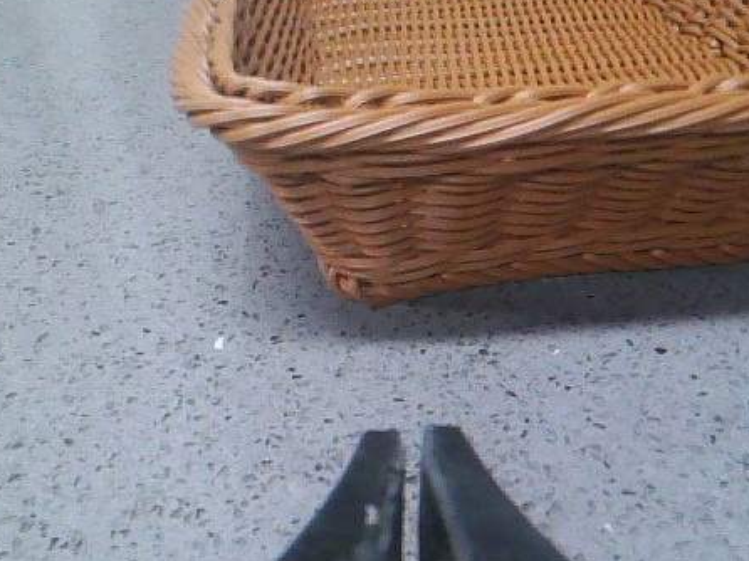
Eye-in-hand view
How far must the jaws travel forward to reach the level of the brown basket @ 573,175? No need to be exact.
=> 8 cm
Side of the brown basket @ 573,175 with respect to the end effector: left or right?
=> right
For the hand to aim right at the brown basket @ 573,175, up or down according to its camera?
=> up
